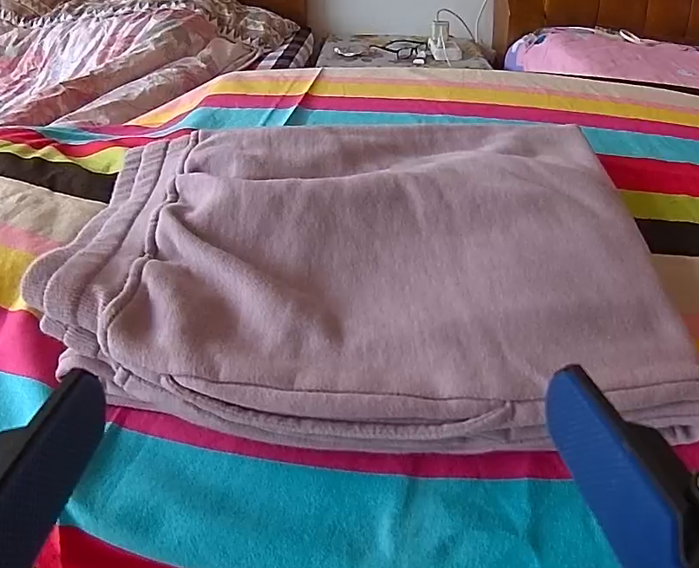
1. the spot at pixel (320, 129) or the spot at pixel (639, 485) nearer to camera
A. the spot at pixel (639, 485)
B. the spot at pixel (320, 129)
A
2. Find the distance between the spot at pixel (557, 43) and the camera.
A. 397.6cm
B. 727.5cm
C. 217.3cm
D. 118.7cm
D
3. how far between the spot at pixel (140, 179) and the spot at pixel (332, 421)
A. 19.9cm
B. 39.1cm
C. 10.2cm
D. 5.2cm
A
4. Report the depth value at the spot at pixel (332, 421).
A. 10.3cm
B. 21.0cm
B
5. Quick one: depth of the spot at pixel (75, 88)?
A. 93.6cm
B. 184.0cm
A
6. Give me the depth of the spot at pixel (140, 179).
A. 11.9cm
B. 31.2cm
C. 50.4cm
D. 19.3cm
B
7. How far does the spot at pixel (641, 514) lie from the point of view of this shot?
A. 3.2cm
B. 7.2cm
C. 10.9cm
D. 4.8cm
B
8. Estimate the true distance between the spot at pixel (557, 43) and the spot at pixel (641, 514).
A. 263.5cm
B. 137.2cm
B
